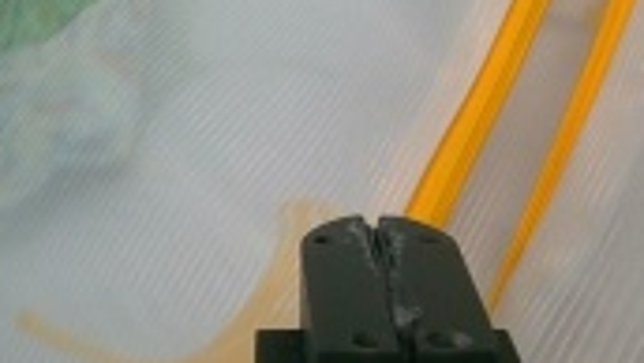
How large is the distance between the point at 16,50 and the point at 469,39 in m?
0.092

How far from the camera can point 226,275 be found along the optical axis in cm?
13.8

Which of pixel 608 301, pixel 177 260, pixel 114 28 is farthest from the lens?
pixel 114 28

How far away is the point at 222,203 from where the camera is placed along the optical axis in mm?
145

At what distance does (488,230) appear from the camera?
0.431ft

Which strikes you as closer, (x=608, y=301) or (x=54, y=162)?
(x=608, y=301)

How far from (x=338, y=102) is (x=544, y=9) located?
0.133 feet

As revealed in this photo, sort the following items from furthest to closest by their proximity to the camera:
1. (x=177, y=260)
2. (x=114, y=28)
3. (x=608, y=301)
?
(x=114, y=28)
(x=177, y=260)
(x=608, y=301)

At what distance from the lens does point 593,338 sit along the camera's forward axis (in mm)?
118

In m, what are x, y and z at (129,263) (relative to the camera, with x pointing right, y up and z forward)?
(-0.034, -0.015, 0.144)

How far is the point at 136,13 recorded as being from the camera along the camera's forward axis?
169mm

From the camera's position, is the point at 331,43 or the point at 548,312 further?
the point at 331,43

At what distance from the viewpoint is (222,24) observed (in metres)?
0.164

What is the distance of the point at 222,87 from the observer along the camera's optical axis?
6.17 inches

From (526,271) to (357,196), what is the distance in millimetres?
31

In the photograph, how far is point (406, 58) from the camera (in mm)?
152

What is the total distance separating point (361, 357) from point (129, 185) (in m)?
0.089

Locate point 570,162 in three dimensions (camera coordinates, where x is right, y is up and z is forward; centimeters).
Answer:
(4.1, 0.3, 13.4)

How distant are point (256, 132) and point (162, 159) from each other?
0.060ft

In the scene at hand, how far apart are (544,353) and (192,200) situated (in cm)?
6.7

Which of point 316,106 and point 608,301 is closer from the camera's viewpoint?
point 608,301

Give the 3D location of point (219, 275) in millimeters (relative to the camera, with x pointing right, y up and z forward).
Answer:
(-18, -16, 139)

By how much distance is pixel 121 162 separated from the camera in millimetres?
154
